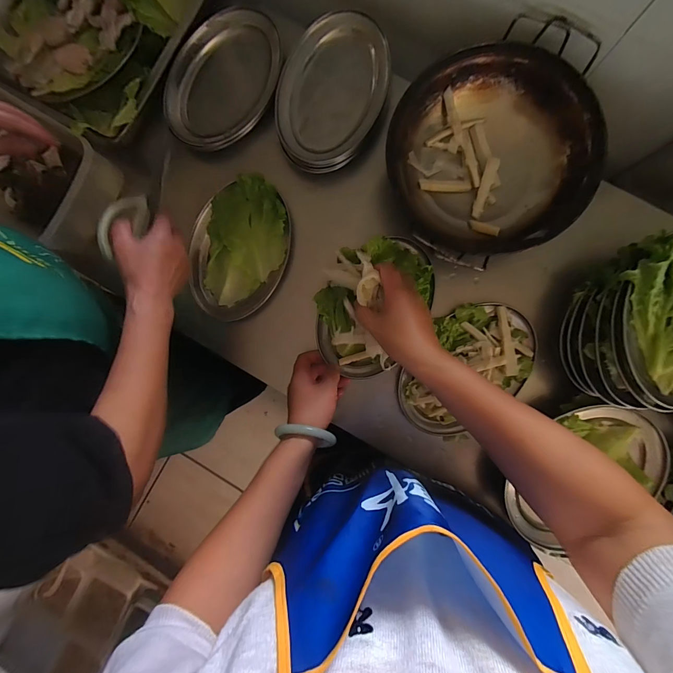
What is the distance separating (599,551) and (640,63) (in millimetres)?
522

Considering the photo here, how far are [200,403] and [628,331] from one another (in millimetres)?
743

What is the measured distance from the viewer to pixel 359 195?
0.547 meters

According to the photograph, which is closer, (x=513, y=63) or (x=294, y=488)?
(x=294, y=488)

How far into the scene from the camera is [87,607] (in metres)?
1.085

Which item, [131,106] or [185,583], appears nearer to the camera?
[185,583]

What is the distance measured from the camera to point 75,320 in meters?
0.362

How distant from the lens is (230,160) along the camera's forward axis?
1.735 feet

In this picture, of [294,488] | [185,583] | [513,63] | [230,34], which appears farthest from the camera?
[230,34]

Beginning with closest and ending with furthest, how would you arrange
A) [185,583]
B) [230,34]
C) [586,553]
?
1. [586,553]
2. [185,583]
3. [230,34]

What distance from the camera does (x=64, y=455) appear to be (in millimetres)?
294

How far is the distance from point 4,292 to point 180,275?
0.167 m

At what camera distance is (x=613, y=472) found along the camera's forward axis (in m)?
0.288

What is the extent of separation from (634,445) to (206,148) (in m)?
0.719

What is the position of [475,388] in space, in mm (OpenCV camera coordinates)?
(139, 53, 341)

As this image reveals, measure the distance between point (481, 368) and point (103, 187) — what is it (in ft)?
2.000

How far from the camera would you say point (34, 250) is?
1.300 feet

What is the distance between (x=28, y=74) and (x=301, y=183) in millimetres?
428

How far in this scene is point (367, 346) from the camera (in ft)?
1.460

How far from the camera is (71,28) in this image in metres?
0.495

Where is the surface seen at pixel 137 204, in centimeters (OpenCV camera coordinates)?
(-24.6, -16.3, 41.9)

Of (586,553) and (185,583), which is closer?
(586,553)

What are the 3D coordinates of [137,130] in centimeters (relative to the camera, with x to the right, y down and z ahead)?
(-29.2, -30.4, 49.9)
